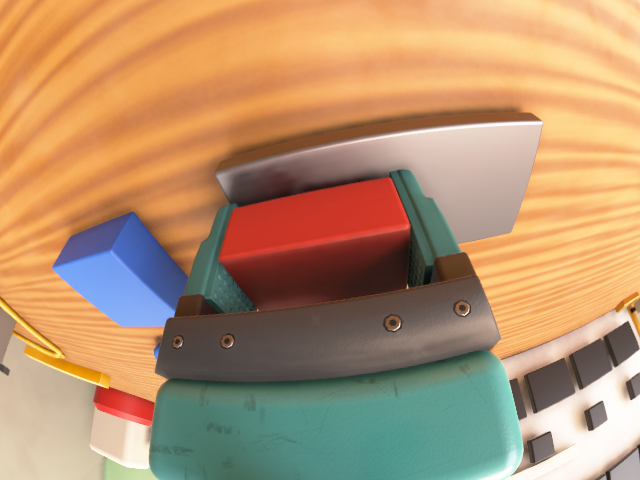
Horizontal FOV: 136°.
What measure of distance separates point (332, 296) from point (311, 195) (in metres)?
0.043

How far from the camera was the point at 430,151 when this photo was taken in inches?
4.15

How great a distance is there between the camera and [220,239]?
0.348 feet

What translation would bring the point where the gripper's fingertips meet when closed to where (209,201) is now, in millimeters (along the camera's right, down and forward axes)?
(-62, -10, 12)

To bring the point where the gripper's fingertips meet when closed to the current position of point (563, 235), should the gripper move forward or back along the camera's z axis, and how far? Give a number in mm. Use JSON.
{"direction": "forward", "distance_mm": 46}

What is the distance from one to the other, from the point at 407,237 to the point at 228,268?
6.6 centimetres

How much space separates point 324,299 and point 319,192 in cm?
4.6

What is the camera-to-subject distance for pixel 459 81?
9.7cm

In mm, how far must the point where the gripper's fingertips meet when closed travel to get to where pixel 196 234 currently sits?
85

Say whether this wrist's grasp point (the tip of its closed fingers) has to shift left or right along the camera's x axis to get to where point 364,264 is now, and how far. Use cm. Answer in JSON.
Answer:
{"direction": "right", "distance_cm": 1.7}

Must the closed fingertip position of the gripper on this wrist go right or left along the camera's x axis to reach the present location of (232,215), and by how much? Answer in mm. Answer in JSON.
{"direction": "left", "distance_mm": 36}

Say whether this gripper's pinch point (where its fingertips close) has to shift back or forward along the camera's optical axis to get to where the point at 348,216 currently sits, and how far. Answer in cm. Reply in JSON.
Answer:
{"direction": "back", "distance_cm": 3.7}

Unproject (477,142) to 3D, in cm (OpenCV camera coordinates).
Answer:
(7.0, -4.4, 10.1)

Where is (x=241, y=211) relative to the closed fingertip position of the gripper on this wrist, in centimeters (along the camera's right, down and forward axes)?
(-3.2, -0.1, -2.0)

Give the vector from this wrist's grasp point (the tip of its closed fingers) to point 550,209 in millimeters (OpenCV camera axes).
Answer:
(179, -12, 23)

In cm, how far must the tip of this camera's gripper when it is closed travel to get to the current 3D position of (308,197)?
2.5

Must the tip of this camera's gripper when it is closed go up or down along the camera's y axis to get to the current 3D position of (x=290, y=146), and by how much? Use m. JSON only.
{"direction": "up", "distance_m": 0.028}

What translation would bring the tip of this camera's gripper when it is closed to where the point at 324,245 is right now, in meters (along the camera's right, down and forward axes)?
(0.002, 0.013, -0.041)

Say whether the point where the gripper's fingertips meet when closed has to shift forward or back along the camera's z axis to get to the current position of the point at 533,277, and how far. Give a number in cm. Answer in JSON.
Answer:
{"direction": "forward", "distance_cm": 9.3}

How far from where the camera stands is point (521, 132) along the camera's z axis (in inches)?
3.73
